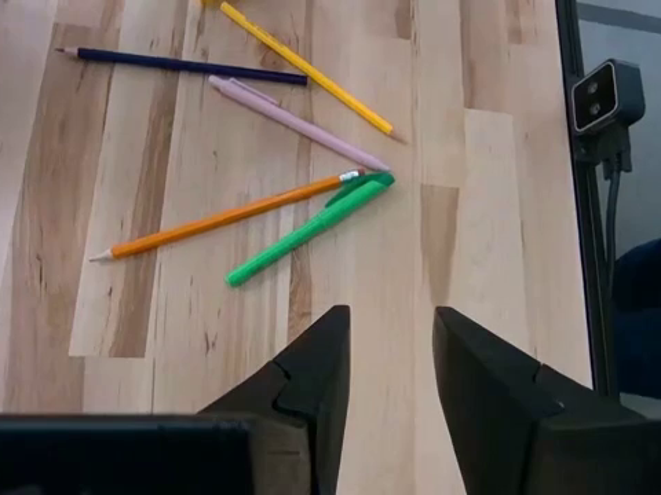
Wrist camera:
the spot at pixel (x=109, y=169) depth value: 0.314 metres
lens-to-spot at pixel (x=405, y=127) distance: 0.352 metres
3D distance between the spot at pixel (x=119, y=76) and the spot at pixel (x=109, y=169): 0.072 metres
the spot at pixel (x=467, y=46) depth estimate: 0.378 metres
